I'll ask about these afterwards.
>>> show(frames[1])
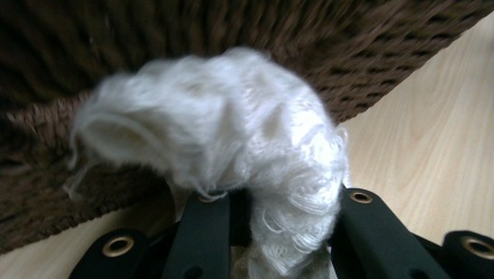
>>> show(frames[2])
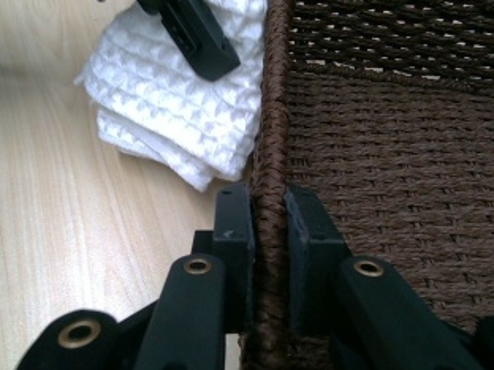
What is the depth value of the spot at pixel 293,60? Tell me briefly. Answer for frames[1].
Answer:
Maybe 6.9 cm.
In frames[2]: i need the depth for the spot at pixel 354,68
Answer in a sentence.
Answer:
The spot at pixel 354,68 sits about 28.3 cm away.
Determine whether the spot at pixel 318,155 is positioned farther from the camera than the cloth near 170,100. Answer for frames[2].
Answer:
Yes
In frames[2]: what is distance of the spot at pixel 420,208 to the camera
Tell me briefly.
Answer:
Depth: 22.2 cm.
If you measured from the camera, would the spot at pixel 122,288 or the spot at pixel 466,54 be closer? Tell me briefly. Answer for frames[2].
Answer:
Should be the spot at pixel 122,288.
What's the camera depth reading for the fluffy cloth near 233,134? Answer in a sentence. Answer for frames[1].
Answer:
I'd say 6.1 cm.
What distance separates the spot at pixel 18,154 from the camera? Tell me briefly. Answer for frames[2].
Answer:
Approximately 23.7 cm.
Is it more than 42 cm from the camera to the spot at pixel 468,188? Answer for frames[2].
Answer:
No
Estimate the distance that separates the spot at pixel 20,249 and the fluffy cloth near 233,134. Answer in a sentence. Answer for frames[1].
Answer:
It comes to 12.9 cm.
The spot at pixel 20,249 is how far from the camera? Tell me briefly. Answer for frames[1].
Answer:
Roughly 11.8 cm.
